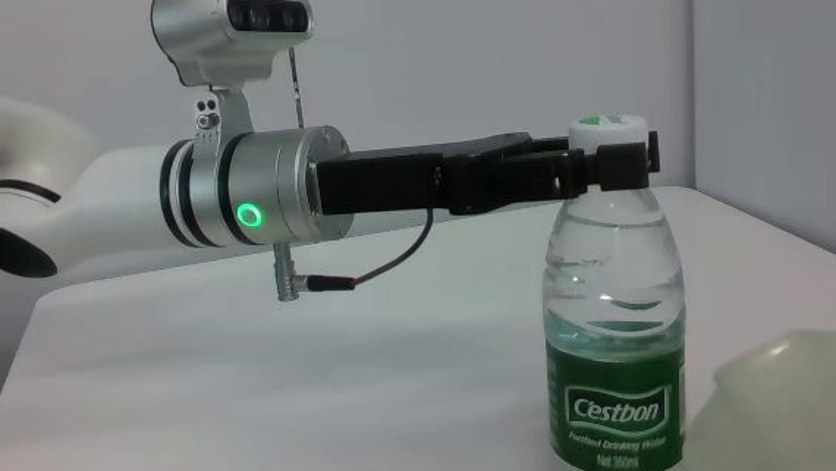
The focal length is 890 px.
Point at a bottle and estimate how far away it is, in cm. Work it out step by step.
Location: (612, 280)
Endpoints: (548, 359), (683, 358)
Size in pixels = √((683 - 548)² + (359 - 358)²) = 135 px
Actual size ≈ 5.5 cm
Distance = focal length · actual size / size in pixels = 890 · 5.5 / 135 = 36.3 cm
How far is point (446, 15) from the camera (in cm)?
76.6
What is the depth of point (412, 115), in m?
0.79
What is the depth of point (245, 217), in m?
0.44
